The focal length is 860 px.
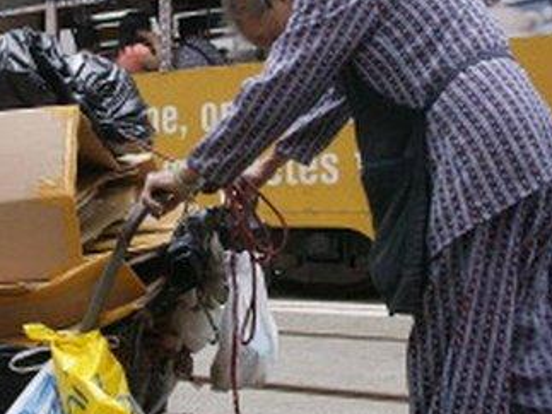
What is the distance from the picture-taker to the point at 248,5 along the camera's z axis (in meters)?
1.98

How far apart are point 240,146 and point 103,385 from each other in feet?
1.82

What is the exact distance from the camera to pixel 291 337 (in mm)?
4773

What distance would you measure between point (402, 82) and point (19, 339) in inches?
41.2

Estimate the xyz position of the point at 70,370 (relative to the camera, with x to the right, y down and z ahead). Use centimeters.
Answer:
(-41, 32, 169)

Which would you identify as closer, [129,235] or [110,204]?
[129,235]

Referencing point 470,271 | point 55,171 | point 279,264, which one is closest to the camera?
point 470,271

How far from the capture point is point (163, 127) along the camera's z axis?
20.9 ft

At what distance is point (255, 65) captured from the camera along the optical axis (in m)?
6.18

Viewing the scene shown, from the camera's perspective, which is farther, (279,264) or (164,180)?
(279,264)

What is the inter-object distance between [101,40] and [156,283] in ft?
15.8

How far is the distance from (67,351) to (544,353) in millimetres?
918

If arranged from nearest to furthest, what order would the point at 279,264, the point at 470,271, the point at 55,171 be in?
the point at 470,271 < the point at 55,171 < the point at 279,264

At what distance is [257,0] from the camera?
1.97 m

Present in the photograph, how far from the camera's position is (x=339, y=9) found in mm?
1704

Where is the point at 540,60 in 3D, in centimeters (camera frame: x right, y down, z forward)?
(157, -91, 563)

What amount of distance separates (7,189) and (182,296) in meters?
0.61

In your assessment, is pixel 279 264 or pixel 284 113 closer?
pixel 284 113

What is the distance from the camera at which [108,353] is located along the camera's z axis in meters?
1.81

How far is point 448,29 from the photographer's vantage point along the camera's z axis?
173cm

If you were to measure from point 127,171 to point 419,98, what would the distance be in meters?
0.94

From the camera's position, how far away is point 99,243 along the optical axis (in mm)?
2252

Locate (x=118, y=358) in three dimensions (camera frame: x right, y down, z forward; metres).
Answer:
(-0.40, 0.38, 2.18)
